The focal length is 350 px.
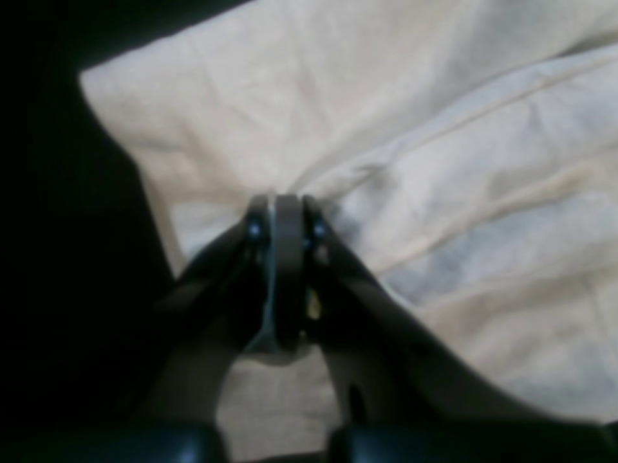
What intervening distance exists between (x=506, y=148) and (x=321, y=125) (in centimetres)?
5.5

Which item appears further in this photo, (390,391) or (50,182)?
(50,182)

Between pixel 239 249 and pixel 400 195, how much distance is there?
55mm

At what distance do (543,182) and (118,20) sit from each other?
0.149 metres

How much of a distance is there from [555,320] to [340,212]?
0.077 meters

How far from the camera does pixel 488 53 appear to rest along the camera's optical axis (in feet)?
0.349

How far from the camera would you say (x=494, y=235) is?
11.1 centimetres

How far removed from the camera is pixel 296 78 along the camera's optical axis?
0.109 meters

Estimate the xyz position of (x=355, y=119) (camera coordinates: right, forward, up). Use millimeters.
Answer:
(14, 115, 36)

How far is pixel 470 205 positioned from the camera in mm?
109

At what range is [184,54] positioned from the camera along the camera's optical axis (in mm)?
104

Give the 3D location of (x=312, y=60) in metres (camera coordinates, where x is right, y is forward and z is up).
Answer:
(0.001, 0.108, 0.053)

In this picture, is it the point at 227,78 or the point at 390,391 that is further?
the point at 227,78

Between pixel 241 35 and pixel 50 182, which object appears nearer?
pixel 241 35

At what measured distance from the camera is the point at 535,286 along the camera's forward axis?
0.380 ft

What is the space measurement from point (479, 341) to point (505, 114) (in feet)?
0.242

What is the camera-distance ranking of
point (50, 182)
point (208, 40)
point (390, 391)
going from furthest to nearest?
point (50, 182)
point (208, 40)
point (390, 391)

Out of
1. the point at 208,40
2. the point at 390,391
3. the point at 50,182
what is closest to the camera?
the point at 390,391

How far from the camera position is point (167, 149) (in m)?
0.115

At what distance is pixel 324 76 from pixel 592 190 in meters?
0.085

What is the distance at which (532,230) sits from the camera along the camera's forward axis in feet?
0.361

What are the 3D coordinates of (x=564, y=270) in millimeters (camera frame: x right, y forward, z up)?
(78, 113, -12)

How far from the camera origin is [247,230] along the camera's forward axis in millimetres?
94
